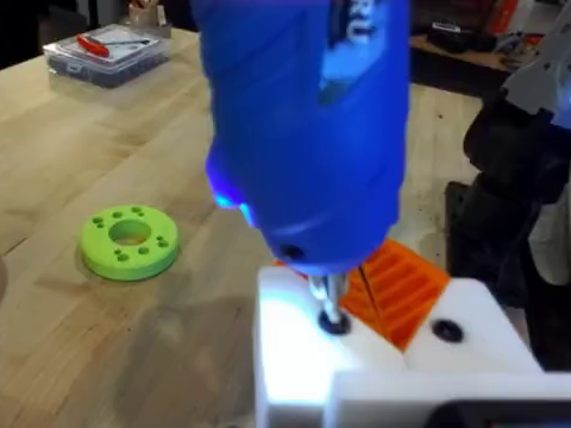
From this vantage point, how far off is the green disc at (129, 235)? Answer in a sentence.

The depth is 413mm.

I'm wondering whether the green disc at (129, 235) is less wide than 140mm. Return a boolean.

True

